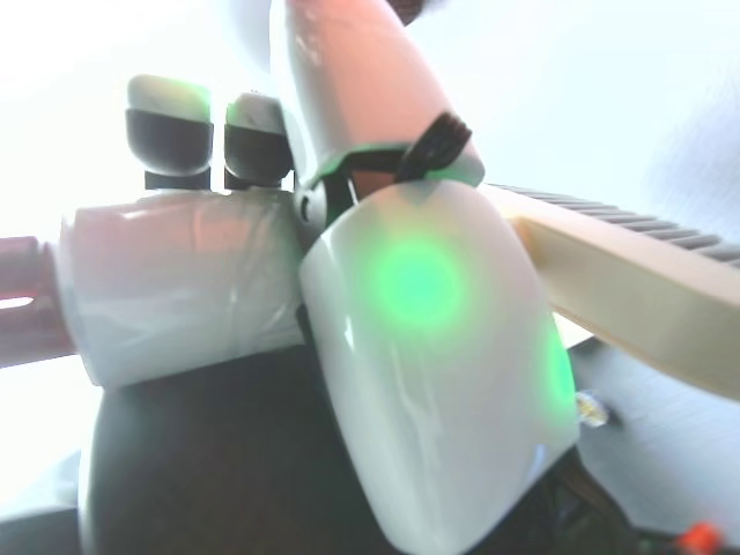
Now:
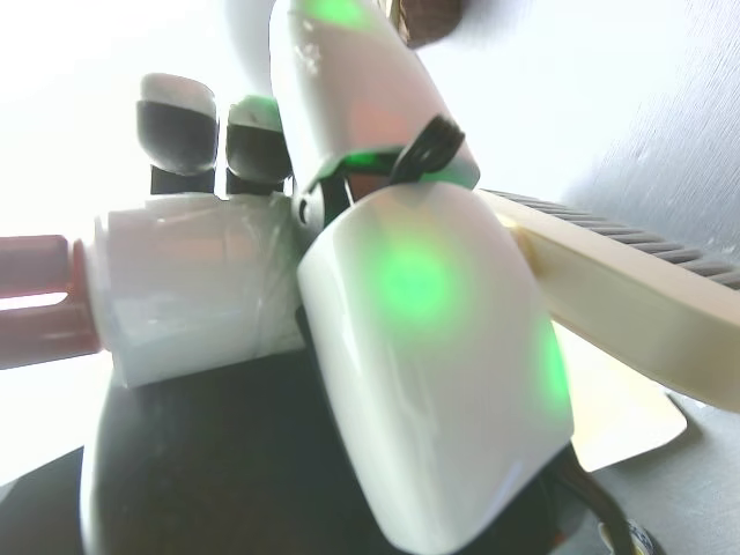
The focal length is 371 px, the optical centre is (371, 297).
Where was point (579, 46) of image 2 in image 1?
[525, 41]
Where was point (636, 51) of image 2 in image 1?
[563, 51]
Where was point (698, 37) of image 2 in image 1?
[603, 48]
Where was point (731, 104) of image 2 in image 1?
[627, 99]
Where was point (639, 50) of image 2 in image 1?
[565, 51]
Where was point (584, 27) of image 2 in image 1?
[526, 27]
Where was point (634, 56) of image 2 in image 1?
[562, 55]
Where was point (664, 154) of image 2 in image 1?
[588, 130]
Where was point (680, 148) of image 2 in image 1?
[598, 127]
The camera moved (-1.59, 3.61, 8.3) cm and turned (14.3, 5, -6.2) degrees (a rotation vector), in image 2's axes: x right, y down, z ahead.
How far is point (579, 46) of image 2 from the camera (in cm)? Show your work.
In image 1: (525, 41)
Lens distortion: too large to triangulate
Depth ~ 17.3 cm
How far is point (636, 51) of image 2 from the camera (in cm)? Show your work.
In image 1: (563, 51)
Lens distortion: too large to triangulate
Depth ~ 15.4 cm
